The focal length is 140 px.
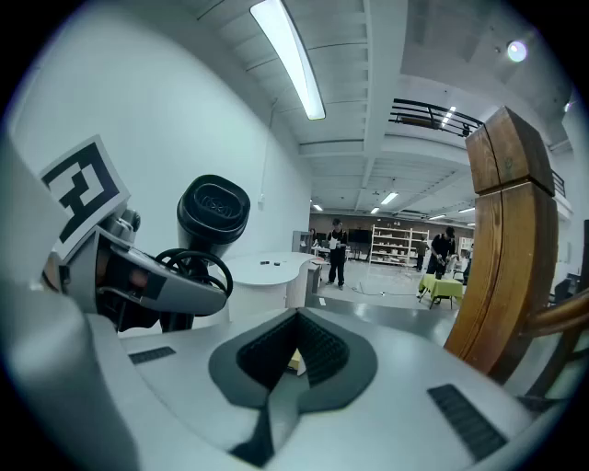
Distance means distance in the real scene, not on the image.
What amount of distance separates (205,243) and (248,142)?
1402 millimetres

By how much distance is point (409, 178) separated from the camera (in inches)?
108.12

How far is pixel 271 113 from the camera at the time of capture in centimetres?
134.5

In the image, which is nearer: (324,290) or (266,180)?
(266,180)

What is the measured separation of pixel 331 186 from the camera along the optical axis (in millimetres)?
4146

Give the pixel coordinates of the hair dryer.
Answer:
(213,212)

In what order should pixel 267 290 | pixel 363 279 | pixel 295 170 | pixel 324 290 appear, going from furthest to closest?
pixel 363 279 > pixel 324 290 > pixel 295 170 > pixel 267 290

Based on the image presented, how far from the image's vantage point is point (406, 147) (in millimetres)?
1560

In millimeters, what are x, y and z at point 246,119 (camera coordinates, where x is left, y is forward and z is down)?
(465, 1008, -1109)

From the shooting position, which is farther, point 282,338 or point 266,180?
point 266,180

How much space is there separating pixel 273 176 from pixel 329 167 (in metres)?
2.057

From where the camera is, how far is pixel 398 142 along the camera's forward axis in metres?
1.600

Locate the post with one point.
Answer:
(506, 240)

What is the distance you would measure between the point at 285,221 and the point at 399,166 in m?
2.768

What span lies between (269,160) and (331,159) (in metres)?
1.837

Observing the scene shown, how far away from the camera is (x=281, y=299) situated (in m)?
0.843

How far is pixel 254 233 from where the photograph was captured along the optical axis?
1.397 meters

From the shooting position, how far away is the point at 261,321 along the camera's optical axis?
0.085 meters

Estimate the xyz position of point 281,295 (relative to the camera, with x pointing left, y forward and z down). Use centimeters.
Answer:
(9.7, 84.5, 36.6)
